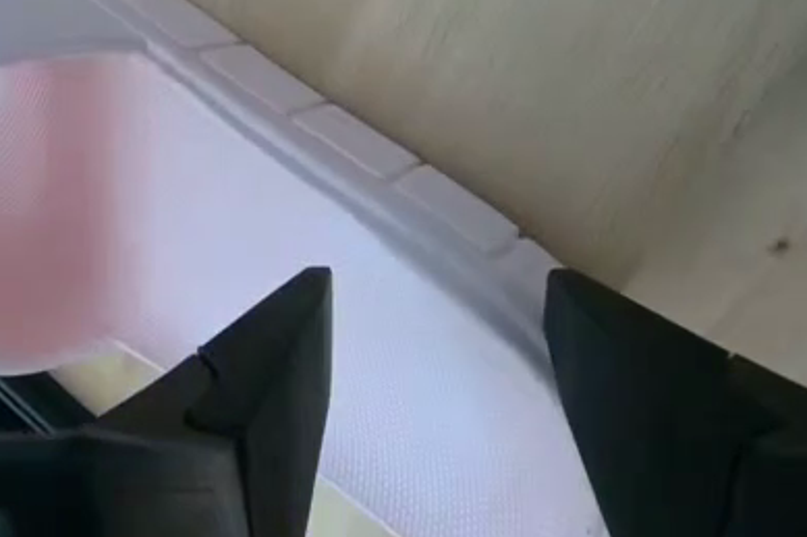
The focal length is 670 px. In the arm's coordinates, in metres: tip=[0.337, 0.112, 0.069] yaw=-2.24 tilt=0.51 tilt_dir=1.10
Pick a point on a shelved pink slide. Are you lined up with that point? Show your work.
Shelved pink slide: at (133, 204)
Going straight down, the gripper lands at: (575, 147)
Error right in the image ≈ -0.140 m
Error up in the image ≈ -0.039 m
Image right, in the arm's axes = (cos(yaw), sin(yaw)) = (cos(-2.24), sin(-2.24)) = (-0.620, -0.784)
Image up, in the arm's axes = (-sin(yaw), cos(yaw)) = (0.784, -0.620)
Move = error right × image right + error up × image up = -0.140 × (-0.620, -0.784) + (-0.039) × (0.784, -0.620) = (0.056, 0.134) m
New position = tip + move = (0.337, 0.112) + (0.056, 0.134) = (0.393, 0.246) m
Length of the move = √(0.056² + 0.134²) = 0.145 m
Lined up (within 0.02 m)? 0.145 ≥ 0.02, so no
